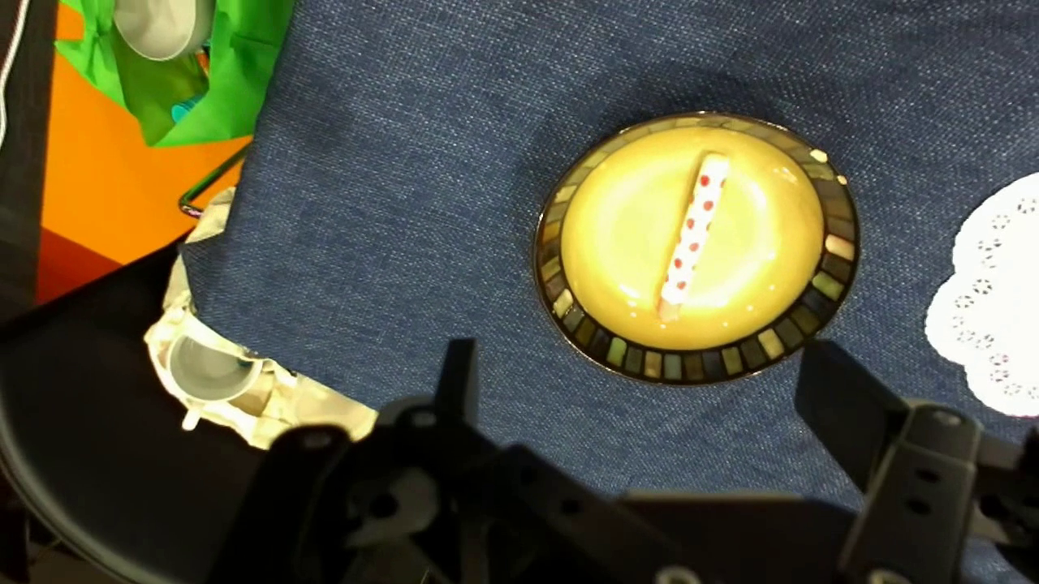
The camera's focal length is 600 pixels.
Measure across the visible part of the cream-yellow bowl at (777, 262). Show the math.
True size ≈ 19.3 cm
Edge pixels: (535, 261), (857, 234)
Apparent size = √((857 - 535)² + (261 - 234)²) = 323 px
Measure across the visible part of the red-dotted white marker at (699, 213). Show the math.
True size ≈ 12.4 cm
Edge pixels: (664, 321), (719, 154)
Apparent size = √((719 - 664)² + (321 - 154)²) = 176 px
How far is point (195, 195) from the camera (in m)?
1.28
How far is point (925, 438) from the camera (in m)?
0.11
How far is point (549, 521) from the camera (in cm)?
8.2
